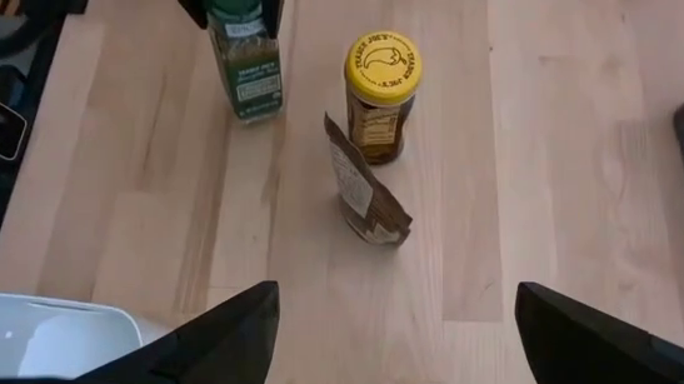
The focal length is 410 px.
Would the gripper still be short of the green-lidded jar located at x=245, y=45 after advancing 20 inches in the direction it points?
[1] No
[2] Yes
1

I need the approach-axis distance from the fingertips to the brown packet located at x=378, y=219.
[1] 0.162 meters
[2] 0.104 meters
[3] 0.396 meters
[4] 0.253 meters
1

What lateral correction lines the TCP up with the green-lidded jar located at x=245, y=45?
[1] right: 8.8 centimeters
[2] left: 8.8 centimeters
2

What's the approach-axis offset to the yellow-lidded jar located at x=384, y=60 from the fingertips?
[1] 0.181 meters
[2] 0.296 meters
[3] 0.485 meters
1

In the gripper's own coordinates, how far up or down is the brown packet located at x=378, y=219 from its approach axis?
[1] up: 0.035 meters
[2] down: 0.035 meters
2

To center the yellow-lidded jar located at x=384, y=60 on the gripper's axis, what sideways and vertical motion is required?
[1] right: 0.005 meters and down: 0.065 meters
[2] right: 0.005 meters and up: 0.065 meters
2

